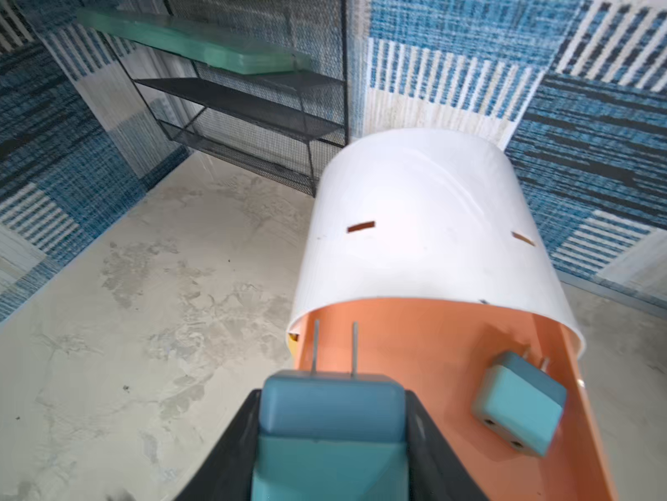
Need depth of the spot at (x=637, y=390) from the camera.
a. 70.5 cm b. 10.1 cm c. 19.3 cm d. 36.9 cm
d
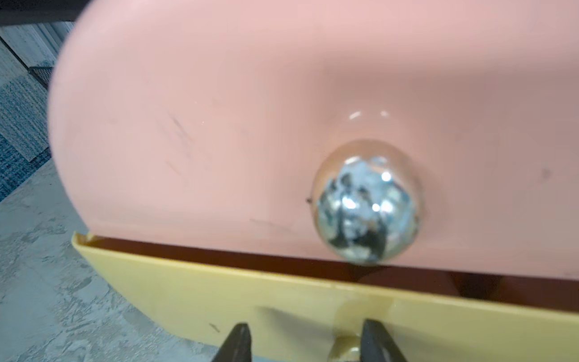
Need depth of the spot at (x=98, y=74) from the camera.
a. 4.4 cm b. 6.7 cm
b
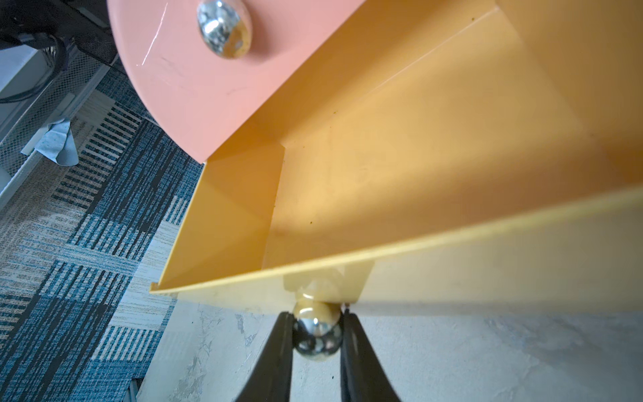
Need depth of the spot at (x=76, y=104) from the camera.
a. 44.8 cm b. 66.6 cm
a
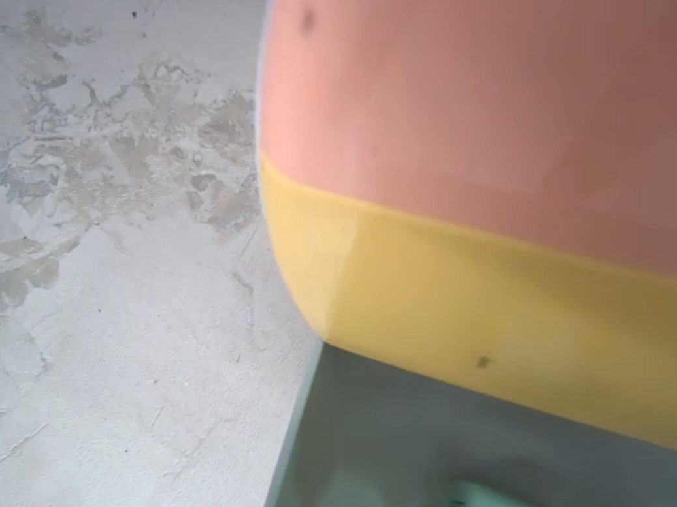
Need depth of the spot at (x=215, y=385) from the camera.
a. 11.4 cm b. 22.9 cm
b
